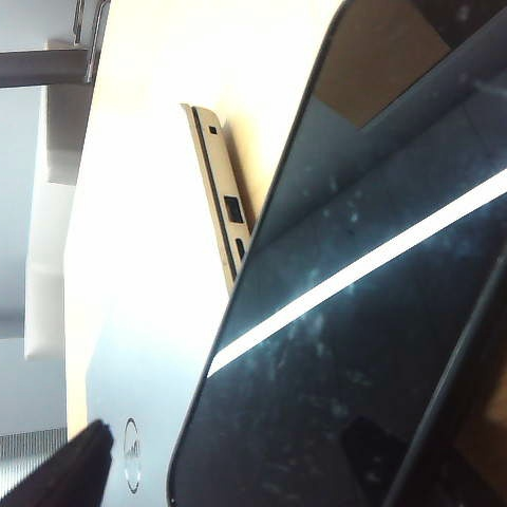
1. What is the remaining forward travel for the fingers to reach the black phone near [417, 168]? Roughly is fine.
3 cm
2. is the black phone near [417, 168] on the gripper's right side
yes
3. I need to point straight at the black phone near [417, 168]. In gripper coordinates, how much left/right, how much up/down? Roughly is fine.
3 cm to the right, 5 cm up
